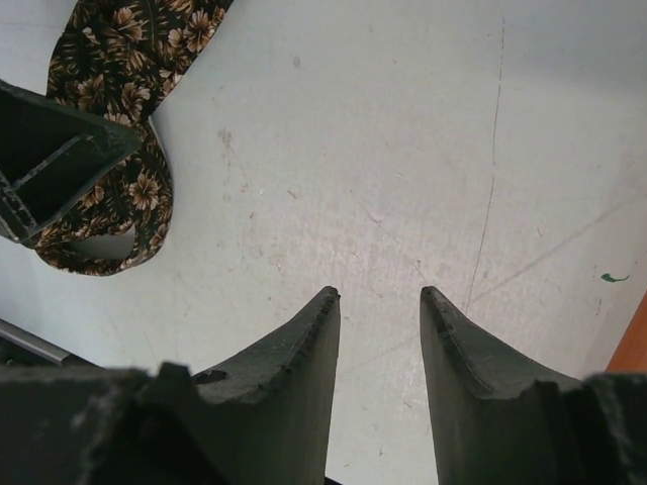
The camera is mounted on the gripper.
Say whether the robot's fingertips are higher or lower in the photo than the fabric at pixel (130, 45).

Lower

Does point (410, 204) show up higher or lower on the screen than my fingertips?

Higher

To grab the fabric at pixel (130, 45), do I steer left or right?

Left

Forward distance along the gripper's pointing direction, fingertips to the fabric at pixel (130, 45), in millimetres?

161 millimetres

